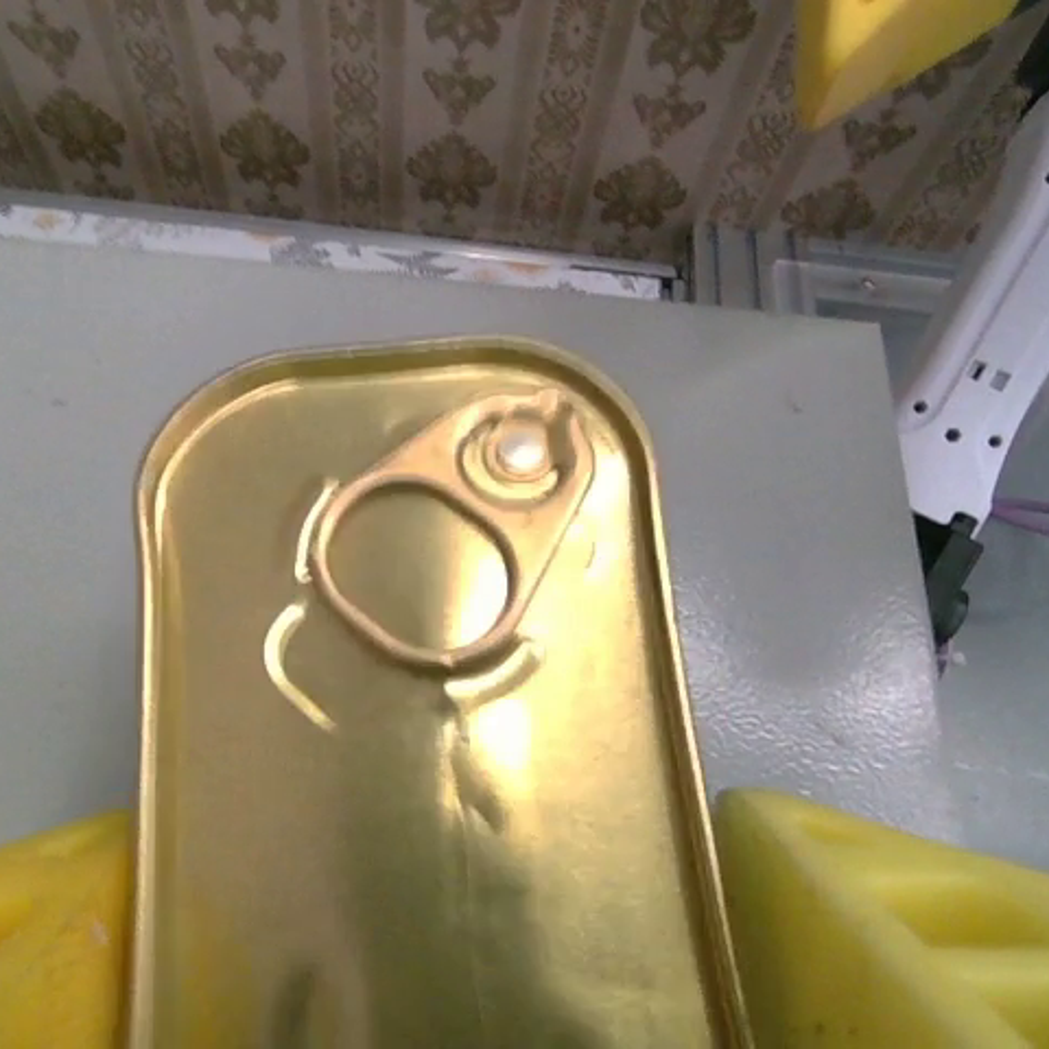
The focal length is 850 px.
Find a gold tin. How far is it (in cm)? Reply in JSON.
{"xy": [422, 814], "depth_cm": 7.8}
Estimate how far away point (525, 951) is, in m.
0.07
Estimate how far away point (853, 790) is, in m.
0.13
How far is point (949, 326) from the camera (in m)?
0.38
